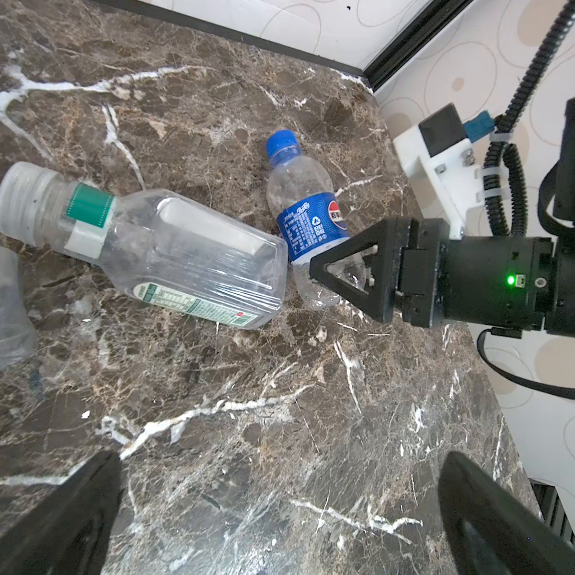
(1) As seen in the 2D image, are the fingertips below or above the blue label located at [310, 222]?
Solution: In the 2D image, the fingertips are below the blue label located at [310, 222].
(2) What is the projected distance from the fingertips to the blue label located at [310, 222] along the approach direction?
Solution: Roughly 20.9 cm.
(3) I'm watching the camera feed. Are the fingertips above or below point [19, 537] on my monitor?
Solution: The fingertips appear above point [19, 537] in the image.
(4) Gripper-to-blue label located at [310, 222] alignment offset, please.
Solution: 3.0 cm to the right and 1.1 cm up.
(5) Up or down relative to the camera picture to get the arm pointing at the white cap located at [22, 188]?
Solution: Direction: up.
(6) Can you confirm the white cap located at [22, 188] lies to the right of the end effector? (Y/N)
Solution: N
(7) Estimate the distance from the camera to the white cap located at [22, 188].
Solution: Roughly 16.4 cm.
